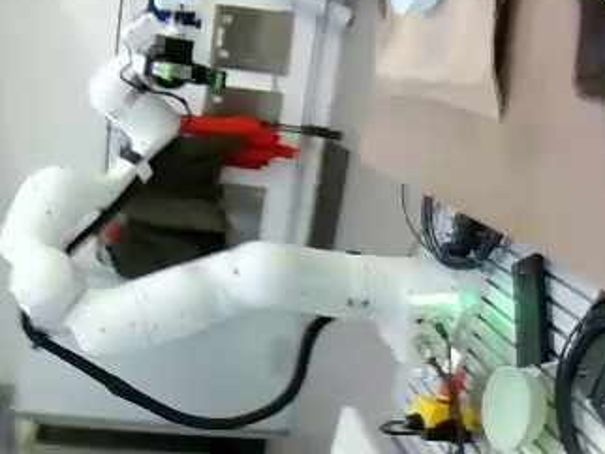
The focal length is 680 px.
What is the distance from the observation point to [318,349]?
14.105ft

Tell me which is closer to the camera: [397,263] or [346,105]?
[397,263]

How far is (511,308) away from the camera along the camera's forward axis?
0.96 meters

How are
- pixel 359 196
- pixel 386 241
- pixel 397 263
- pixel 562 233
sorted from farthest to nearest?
pixel 359 196, pixel 386 241, pixel 397 263, pixel 562 233

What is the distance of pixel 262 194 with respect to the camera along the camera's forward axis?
4615mm

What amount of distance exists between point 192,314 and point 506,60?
0.55 metres

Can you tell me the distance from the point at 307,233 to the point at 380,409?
181.9cm

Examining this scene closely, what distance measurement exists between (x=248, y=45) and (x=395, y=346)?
3581 millimetres

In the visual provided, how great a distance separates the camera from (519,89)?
2.387ft

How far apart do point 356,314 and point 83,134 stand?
3480 mm

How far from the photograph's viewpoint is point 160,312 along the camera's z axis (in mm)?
951

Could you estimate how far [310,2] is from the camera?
170.87 inches

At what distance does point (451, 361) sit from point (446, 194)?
29.1 centimetres

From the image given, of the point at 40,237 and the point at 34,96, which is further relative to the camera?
the point at 34,96

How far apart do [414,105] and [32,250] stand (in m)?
0.62

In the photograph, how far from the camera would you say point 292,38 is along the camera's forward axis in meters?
4.41

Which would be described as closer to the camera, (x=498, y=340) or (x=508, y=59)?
(x=508, y=59)

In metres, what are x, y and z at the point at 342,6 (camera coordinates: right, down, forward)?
(0.290, -1.466, 4.381)

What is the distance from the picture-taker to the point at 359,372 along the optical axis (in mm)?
3511

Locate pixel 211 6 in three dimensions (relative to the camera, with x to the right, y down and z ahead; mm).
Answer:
(-557, -1426, 4209)

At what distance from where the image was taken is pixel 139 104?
113.3 cm

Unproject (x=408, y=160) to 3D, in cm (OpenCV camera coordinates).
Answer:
(16.4, -10.3, 103.8)

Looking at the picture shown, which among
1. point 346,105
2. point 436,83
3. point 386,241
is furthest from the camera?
point 346,105
